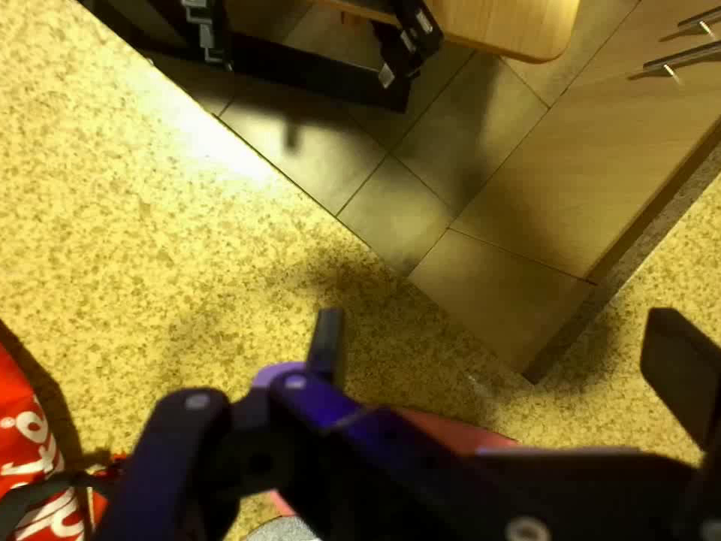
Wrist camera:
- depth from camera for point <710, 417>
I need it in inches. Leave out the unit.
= 4.8
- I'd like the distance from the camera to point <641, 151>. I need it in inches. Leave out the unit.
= 29.6
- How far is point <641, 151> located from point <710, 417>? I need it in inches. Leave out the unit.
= 28.8
